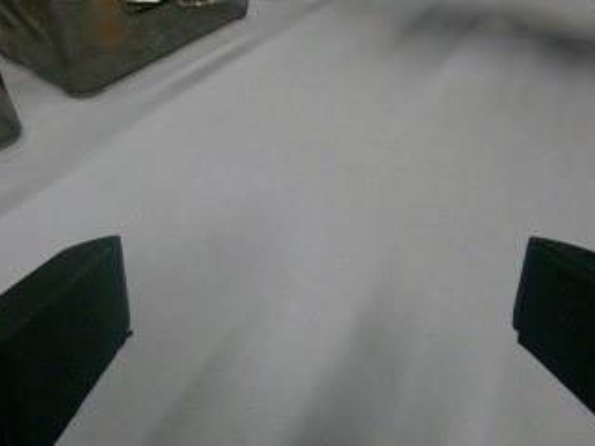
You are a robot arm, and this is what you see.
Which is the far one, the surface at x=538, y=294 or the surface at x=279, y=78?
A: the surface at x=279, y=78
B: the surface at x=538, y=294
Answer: A
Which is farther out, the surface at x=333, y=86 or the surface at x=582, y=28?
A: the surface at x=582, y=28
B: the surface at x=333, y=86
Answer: A
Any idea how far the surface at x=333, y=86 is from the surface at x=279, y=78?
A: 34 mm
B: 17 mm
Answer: A
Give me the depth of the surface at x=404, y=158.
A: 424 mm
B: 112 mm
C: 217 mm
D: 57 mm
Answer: C
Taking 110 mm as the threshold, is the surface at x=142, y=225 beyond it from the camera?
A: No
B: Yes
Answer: B
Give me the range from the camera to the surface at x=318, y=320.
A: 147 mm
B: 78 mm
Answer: A
